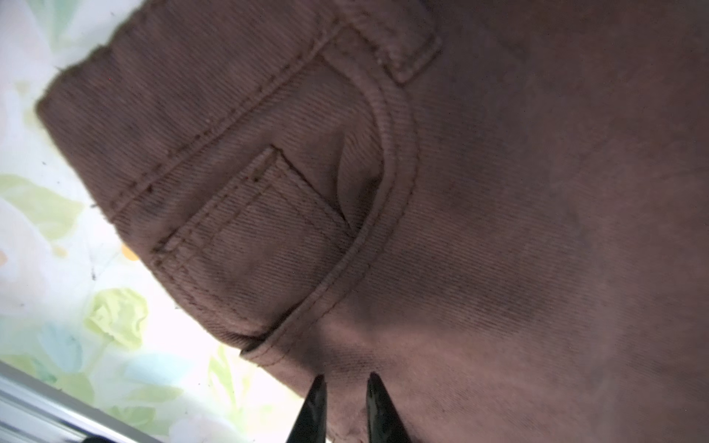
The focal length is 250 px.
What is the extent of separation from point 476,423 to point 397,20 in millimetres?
162

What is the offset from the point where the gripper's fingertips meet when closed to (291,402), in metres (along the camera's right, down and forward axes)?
(-0.030, 0.037, 0.046)

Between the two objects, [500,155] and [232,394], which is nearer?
[500,155]

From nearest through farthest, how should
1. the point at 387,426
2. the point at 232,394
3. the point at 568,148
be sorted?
1. the point at 387,426
2. the point at 568,148
3. the point at 232,394

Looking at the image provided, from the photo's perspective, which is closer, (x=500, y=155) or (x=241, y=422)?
(x=500, y=155)

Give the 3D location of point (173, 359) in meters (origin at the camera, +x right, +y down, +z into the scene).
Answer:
(-0.090, 0.059, 0.128)

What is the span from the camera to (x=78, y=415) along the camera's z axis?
14.6 cm

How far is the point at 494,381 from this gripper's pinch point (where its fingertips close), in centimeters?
6.9

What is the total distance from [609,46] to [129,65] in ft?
0.476

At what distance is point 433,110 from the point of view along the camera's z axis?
77mm

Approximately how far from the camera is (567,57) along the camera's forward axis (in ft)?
0.263

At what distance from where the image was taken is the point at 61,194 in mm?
95

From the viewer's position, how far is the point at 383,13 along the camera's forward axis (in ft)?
0.224

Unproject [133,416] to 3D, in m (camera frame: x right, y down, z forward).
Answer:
(-0.127, 0.100, 0.147)

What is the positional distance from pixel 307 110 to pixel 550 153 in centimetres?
8.4

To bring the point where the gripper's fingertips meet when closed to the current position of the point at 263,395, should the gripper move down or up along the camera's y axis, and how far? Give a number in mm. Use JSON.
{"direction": "down", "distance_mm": 32}

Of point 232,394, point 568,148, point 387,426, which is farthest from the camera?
point 232,394

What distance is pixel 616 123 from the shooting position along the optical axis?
87mm

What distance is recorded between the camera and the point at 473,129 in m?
0.080

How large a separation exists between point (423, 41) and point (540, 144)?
2.03 inches

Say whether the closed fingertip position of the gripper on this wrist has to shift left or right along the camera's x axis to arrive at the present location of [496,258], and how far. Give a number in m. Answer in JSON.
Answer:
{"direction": "right", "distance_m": 0.054}

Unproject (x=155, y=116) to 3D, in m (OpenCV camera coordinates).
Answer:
(-0.056, -0.033, 0.072)

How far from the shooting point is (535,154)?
0.279 feet

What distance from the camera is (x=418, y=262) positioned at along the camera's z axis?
8.8 cm

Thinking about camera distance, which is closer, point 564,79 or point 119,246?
point 564,79

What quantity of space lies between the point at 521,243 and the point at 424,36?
71 millimetres

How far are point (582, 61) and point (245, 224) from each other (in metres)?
0.119
